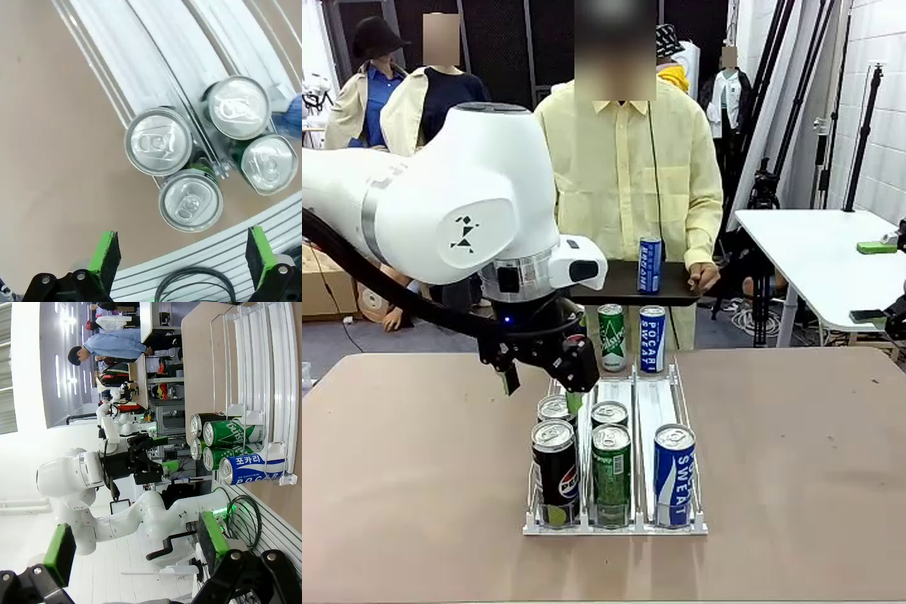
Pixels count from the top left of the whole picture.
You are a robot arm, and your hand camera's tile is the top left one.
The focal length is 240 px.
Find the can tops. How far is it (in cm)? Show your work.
Location: (190, 199)
Endpoints: (168, 224), (212, 180)
Span in the image = √((212 − 168)² + (224 − 180)²) = 62 px
True span ≈ 5.4 cm
Distance = focal length × true span / span in the image = 240 × 5.4 / 62 = 20.9 cm
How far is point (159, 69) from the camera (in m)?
0.308
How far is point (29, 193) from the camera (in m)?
0.391
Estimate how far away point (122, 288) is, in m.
0.588
